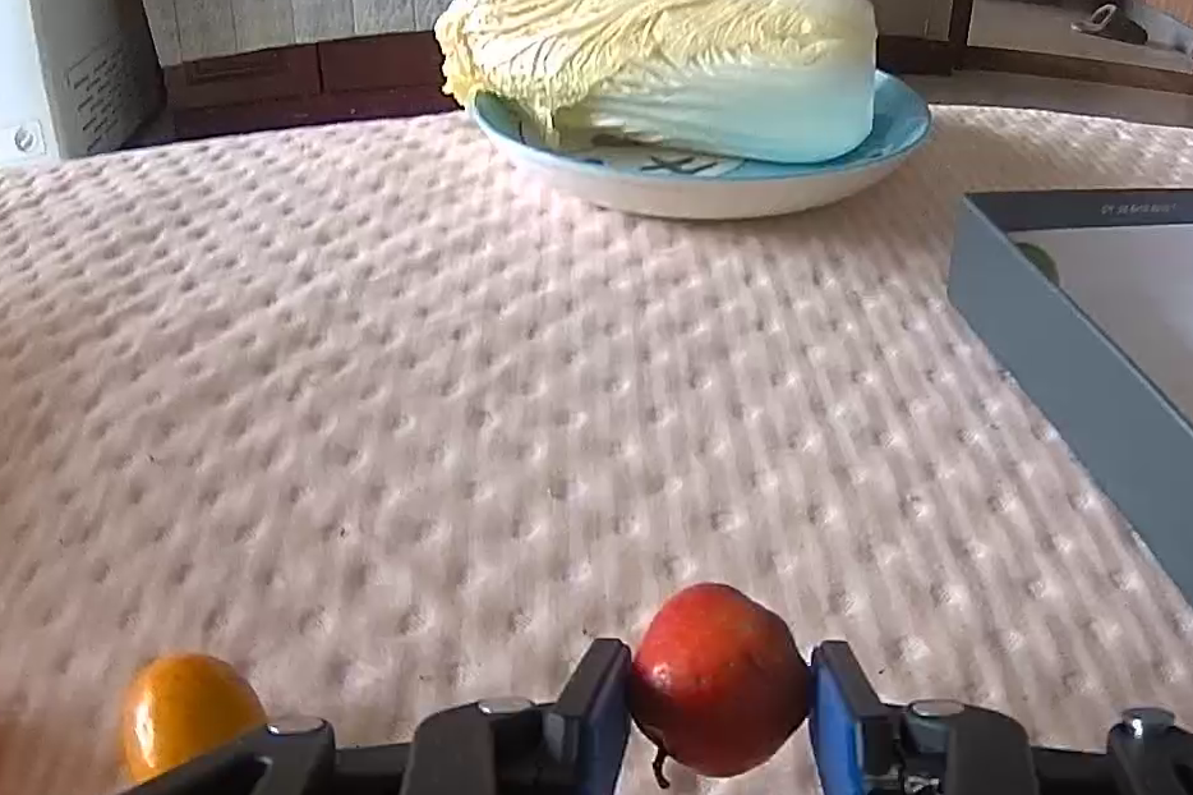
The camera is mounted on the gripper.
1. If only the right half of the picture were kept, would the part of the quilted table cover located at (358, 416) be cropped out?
yes
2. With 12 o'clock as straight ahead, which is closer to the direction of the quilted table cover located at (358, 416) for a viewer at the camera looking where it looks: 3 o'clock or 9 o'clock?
9 o'clock
